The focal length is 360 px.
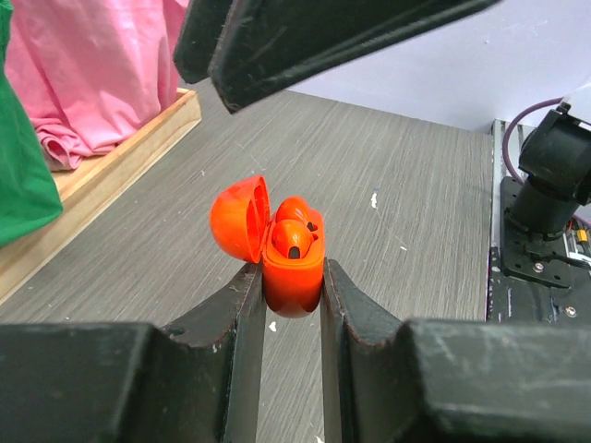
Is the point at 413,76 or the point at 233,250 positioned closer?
the point at 233,250

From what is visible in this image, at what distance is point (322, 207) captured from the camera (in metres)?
0.480

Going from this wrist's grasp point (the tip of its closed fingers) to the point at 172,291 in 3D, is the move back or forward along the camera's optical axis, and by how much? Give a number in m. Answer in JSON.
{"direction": "forward", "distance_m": 0.222}

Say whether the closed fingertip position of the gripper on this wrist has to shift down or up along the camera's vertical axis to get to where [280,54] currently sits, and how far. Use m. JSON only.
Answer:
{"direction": "up", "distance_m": 0.060}

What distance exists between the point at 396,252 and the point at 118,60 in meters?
0.440

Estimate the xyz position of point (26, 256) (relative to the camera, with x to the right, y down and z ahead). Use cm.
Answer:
(-27.4, 3.4, 36.4)

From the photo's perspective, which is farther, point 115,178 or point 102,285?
point 115,178

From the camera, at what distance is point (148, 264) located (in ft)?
1.300

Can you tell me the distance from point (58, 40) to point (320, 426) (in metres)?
0.566

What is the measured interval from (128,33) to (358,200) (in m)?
0.371

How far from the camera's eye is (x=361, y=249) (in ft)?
1.399

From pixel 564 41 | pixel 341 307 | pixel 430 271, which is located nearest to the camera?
pixel 341 307

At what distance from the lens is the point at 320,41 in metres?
0.093

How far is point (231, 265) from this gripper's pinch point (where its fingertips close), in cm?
26.2

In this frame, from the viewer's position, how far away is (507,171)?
1.827 ft

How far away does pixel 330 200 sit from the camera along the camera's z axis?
1.608ft

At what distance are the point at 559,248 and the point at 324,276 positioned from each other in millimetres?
430

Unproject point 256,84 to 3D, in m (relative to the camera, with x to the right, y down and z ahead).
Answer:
(-0.010, -0.036, 0.093)

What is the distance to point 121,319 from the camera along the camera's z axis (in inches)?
13.54

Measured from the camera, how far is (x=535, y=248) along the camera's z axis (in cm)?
42.1

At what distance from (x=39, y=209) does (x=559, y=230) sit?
0.559 metres

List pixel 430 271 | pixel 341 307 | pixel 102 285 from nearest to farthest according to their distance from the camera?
pixel 341 307
pixel 102 285
pixel 430 271

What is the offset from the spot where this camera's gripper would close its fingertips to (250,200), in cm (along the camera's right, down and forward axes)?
(-1.2, -2.4, -3.2)

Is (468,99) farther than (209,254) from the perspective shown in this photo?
Yes

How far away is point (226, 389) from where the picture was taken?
0.062m

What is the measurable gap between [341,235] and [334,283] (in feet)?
1.098

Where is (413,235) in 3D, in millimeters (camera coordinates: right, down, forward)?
(145, 16, 448)
